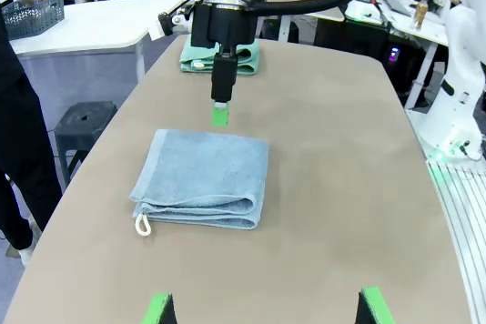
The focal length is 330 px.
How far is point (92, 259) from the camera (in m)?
0.377
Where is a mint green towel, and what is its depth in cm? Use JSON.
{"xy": [204, 60], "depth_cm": 70.1}
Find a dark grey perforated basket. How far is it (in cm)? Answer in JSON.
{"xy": [31, 15], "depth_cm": 85.3}
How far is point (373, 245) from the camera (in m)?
0.437
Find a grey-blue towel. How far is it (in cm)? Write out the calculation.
Location: (204, 177)
Endpoints: (141, 172), (265, 185)
Span in the image = √((265 − 141)² + (185 − 172)²) = 125 px
True span ≈ 18.8 cm
Distance from the camera = focal length × true span / span in the image = 330 × 18.8 / 125 = 49.6 cm
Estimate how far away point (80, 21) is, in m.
0.991
